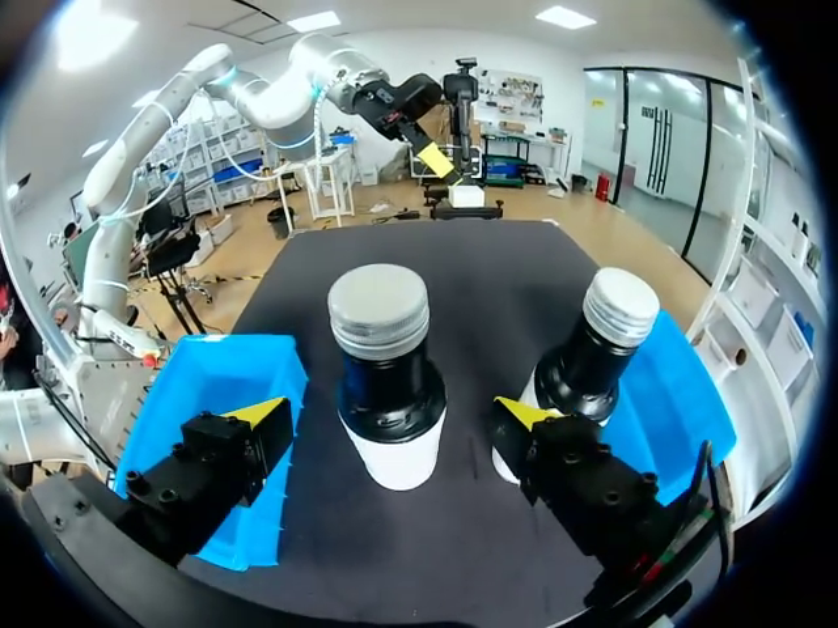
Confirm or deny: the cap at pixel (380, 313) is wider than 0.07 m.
No
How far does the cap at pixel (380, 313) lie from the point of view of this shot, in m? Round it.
Along the camera's viewing axis, the cap at pixel (380, 313) is 0.10 m out.
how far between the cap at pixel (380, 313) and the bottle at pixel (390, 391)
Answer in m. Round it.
The actual distance between the cap at pixel (380, 313) and the bottle at pixel (390, 391) is close to 0.04 m.
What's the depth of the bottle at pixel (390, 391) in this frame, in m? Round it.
Looking through the camera, the bottle at pixel (390, 391) is about 0.12 m away.
